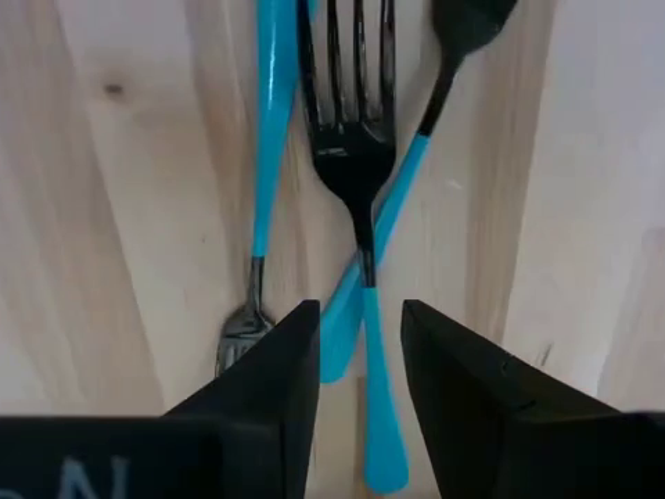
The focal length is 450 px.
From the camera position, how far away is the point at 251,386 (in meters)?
0.064

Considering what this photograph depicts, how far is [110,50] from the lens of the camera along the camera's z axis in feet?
0.392

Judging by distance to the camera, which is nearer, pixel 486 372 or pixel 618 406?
pixel 486 372

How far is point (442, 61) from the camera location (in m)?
0.127

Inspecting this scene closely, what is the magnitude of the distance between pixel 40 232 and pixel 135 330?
0.045 meters

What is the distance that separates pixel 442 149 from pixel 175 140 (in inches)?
3.15

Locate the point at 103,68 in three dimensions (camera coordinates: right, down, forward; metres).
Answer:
(-0.063, -0.049, 0.121)

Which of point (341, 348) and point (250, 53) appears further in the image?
point (341, 348)

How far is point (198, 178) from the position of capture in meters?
0.137

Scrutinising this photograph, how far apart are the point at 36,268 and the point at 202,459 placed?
14.1cm

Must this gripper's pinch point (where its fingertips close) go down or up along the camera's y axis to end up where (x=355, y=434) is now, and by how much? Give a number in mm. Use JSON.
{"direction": "down", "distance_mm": 60}

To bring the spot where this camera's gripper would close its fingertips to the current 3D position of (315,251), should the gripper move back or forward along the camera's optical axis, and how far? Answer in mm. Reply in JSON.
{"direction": "forward", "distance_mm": 41}

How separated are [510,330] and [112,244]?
0.473 feet

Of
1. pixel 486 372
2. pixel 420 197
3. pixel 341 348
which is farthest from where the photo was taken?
pixel 341 348

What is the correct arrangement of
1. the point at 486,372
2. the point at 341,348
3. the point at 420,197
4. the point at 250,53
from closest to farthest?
the point at 486,372 → the point at 250,53 → the point at 420,197 → the point at 341,348

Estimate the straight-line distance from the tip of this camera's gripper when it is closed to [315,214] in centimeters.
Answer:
4.8

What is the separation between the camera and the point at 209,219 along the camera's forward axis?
0.143 metres

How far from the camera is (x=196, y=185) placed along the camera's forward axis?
138 mm

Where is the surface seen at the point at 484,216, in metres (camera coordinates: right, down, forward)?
(0.050, -0.011, 0.149)

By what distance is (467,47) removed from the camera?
125mm

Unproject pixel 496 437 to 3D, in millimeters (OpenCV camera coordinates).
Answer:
(23, 27, 64)

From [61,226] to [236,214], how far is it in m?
0.055

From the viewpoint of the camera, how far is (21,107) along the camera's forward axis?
0.124m

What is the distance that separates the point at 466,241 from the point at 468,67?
0.056 metres

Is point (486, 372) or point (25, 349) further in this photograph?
point (25, 349)

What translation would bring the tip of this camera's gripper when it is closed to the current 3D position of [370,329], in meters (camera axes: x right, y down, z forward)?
(0.004, 0.011, 0.055)

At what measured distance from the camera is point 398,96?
13.1cm
